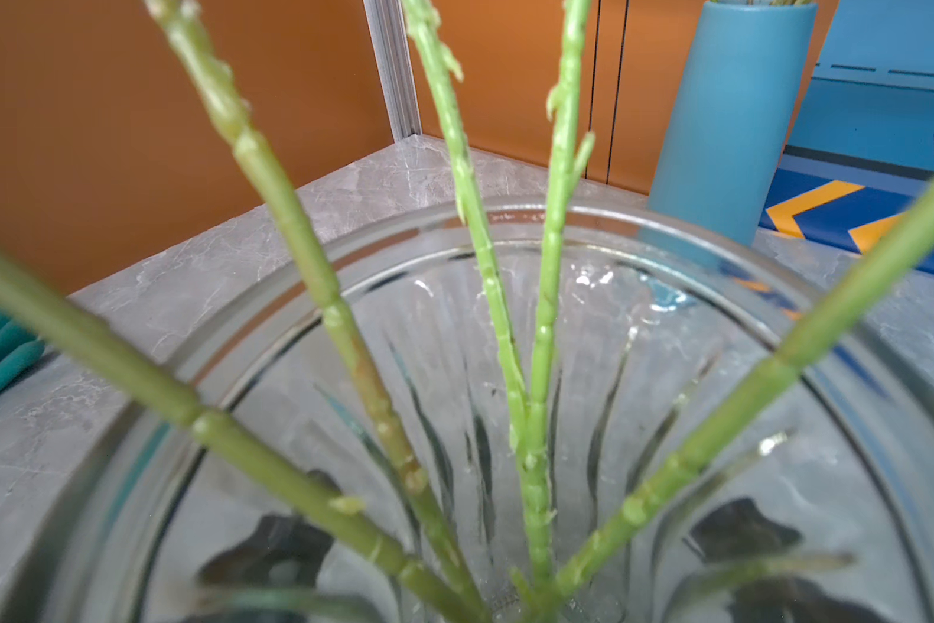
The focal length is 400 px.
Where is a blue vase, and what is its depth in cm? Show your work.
Pixel: (737, 94)
Opposite edges: (677, 95), (787, 127)
Size in the image = √((787 − 677)² + (127 − 95)²) = 115 px
Real size ≈ 8.1 cm
Depth = focal length × real size / size in the image = 400 × 8.1 / 115 = 28.2 cm
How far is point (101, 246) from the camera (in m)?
0.488
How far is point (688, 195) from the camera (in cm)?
32.4
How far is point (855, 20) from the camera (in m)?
0.363
